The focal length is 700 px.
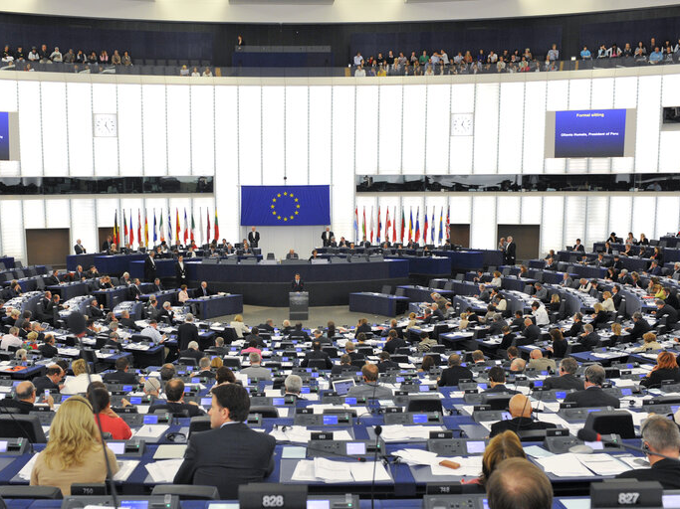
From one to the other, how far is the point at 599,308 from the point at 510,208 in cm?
1897

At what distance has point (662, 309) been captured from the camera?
53.8 ft

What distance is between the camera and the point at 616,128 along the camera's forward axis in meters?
33.2

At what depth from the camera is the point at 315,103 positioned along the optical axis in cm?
3514

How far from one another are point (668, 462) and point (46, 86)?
32506 millimetres

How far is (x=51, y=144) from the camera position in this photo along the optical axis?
106ft

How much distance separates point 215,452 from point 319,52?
33931mm

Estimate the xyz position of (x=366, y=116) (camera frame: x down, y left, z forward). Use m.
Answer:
(-6.94, -1.34, 35.43)

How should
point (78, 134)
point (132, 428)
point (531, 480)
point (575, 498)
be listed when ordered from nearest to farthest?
1. point (531, 480)
2. point (575, 498)
3. point (132, 428)
4. point (78, 134)

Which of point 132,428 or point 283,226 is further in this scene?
point 283,226

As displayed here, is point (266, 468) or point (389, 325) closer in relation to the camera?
point (266, 468)

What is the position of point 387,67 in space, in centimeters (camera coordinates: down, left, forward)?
(-942, -238, 3540)

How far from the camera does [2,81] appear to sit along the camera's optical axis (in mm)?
30819

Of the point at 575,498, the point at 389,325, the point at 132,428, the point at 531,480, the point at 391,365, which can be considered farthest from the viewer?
the point at 389,325

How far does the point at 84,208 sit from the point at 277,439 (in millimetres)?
29583

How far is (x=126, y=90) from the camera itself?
1311 inches

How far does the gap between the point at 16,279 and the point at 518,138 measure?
2363cm

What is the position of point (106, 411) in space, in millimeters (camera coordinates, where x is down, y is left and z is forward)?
(1499, 2235, 6576)

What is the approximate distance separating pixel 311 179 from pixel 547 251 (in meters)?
12.2

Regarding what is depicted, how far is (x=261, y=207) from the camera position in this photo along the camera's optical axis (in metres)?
34.3

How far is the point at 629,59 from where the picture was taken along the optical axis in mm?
33182

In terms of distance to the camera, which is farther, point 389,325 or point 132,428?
point 389,325

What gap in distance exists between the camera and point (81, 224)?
33606 mm
